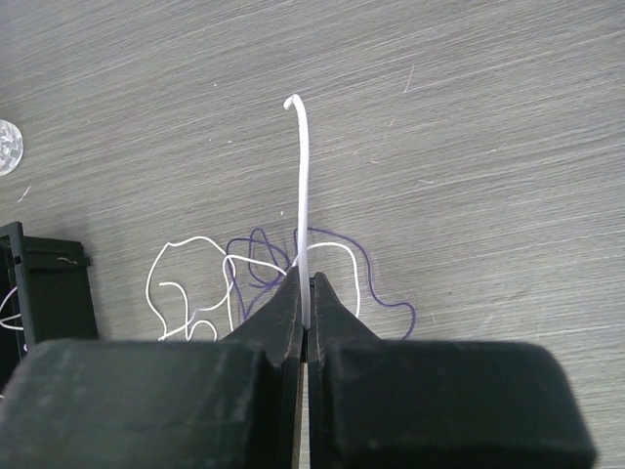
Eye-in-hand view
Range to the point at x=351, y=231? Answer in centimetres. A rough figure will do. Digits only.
34

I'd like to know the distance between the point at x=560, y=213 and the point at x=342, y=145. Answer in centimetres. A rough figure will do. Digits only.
19

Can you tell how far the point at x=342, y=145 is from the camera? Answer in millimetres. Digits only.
347

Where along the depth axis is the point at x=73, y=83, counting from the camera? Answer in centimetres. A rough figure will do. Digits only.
43

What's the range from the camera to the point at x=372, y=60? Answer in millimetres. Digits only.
349

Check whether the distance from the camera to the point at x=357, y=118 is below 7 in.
nope

